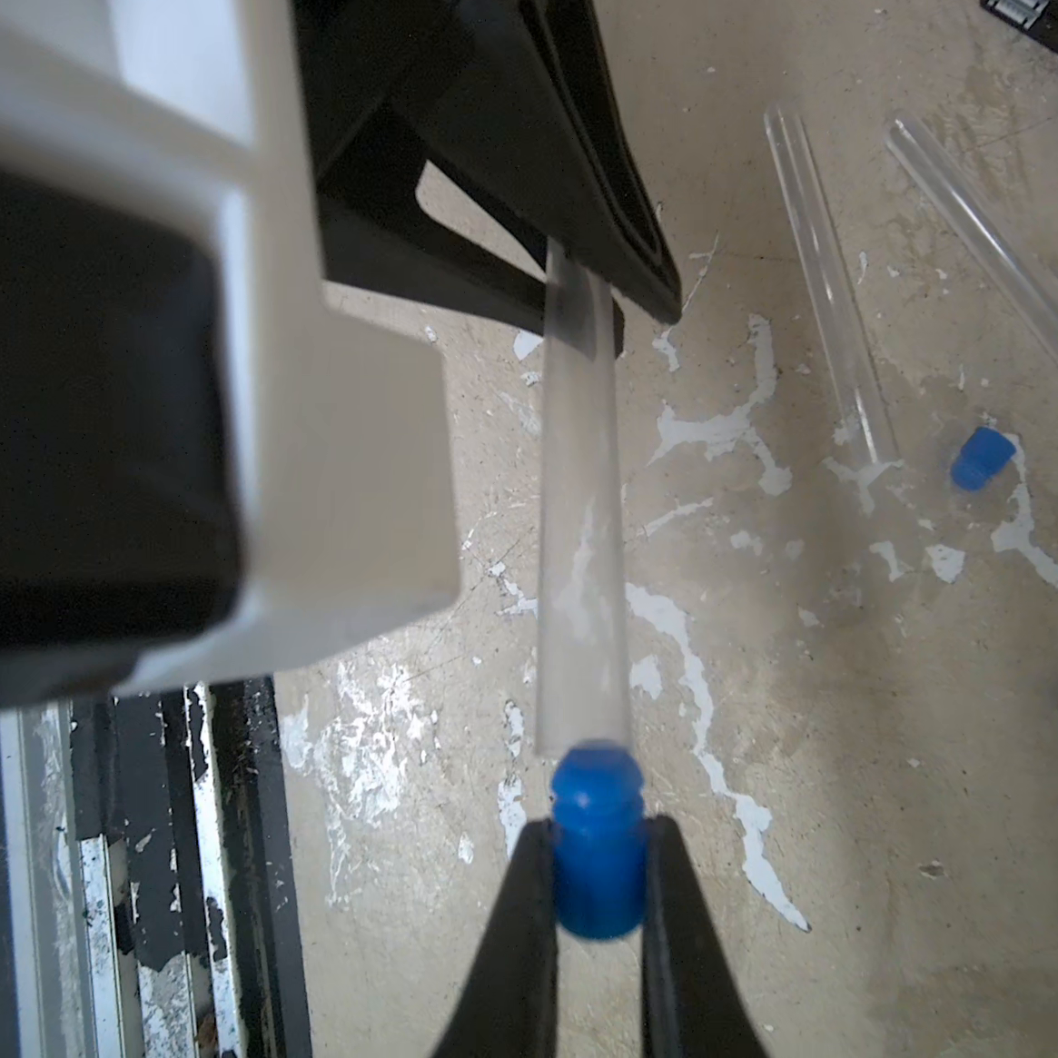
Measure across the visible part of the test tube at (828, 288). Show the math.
True size ~ 15.0 cm
Edge pixels: (781, 103), (873, 462)
Size in the image = sqrt((873 - 781)**2 + (462 - 103)**2) = 371 px
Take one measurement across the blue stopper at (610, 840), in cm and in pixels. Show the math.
True size ~ 1.3 cm
Edge pixels: (554, 842), (646, 839)
Size in the image = sqrt((646 - 554)**2 + (842 - 839)**2) = 92 px
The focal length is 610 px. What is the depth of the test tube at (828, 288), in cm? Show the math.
Depth = focal length * true size / size in the image = 610 * 15.0 / 371 = 24.7 cm
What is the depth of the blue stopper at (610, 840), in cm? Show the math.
Depth = focal length * true size / size in the image = 610 * 1.3 / 92 = 8.6 cm
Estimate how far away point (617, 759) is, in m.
0.089
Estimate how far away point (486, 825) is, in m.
0.246
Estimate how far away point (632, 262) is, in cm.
12.5
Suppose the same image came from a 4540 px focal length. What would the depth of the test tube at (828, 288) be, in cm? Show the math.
Depth = focal length * true size / size in the image = 4540 * 15.0 / 371 = 183.6 cm
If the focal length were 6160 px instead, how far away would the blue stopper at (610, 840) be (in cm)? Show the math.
Depth = focal length * true size / size in the image = 6160 * 1.3 / 92 = 87.0 cm
